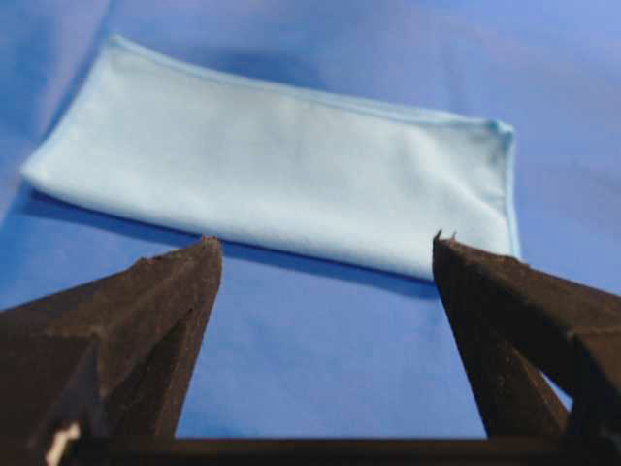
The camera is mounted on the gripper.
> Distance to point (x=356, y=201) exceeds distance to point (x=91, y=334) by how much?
Point (x=356, y=201) sits 29.6 centimetres further back.
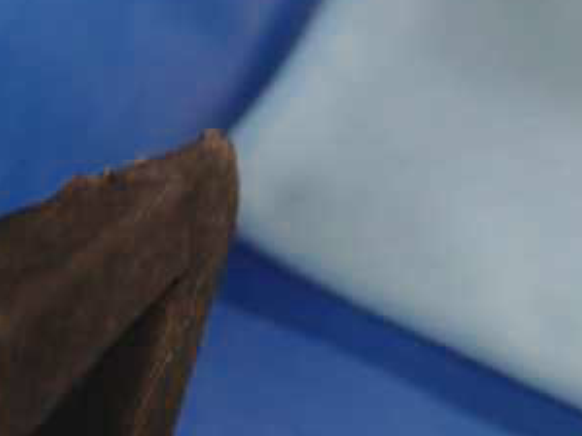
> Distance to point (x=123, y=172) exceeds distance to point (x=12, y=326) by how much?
Point (x=123, y=172) sits 4.4 centimetres further back.
